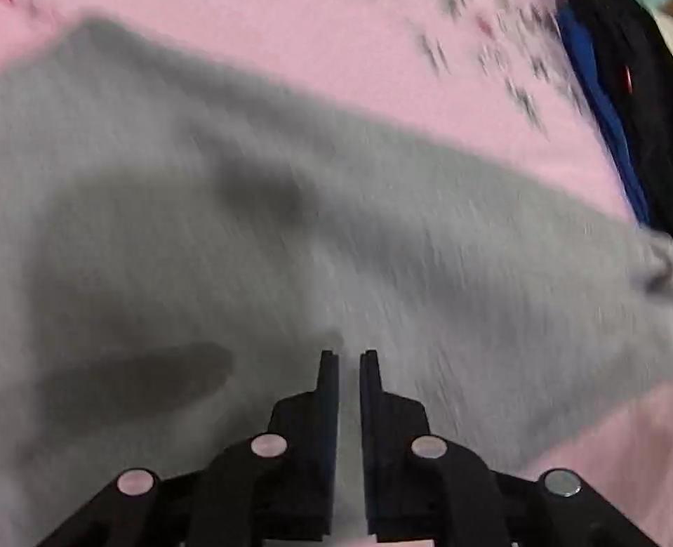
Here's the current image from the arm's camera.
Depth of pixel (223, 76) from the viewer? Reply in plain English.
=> The distance between the lens and pixel (223, 76) is 20.6 centimeters.
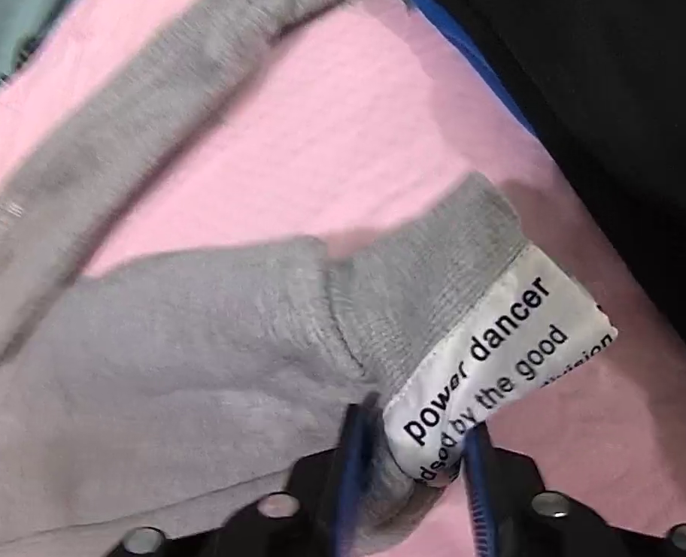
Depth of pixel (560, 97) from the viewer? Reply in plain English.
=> The distance between the lens and pixel (560, 97) is 13.7 centimeters.
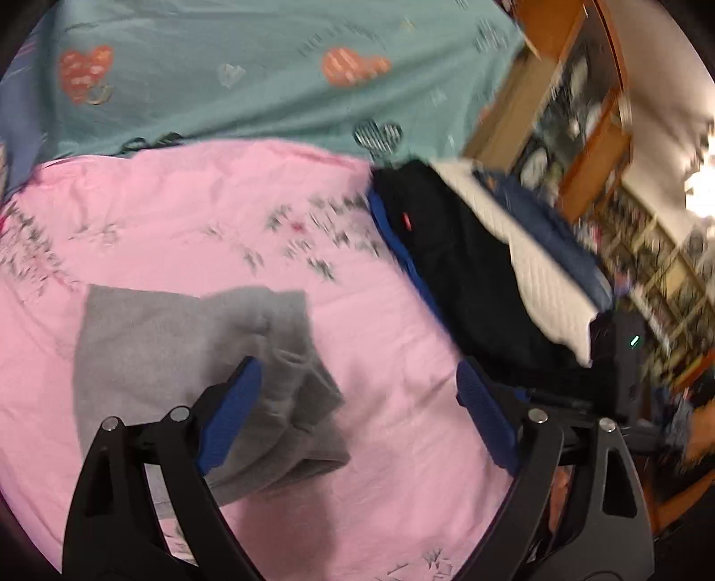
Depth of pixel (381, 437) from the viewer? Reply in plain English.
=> The distance between the lens and pixel (381, 437) is 29.2 centimeters.
